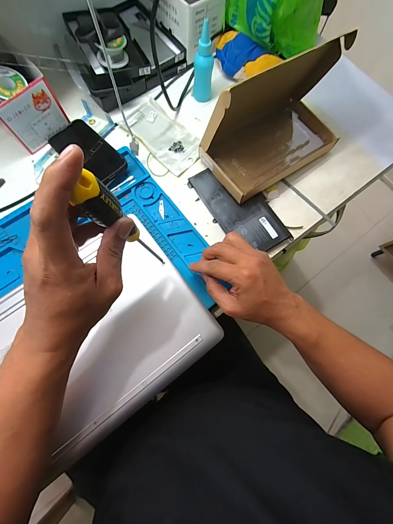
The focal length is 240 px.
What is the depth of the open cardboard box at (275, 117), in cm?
37.8
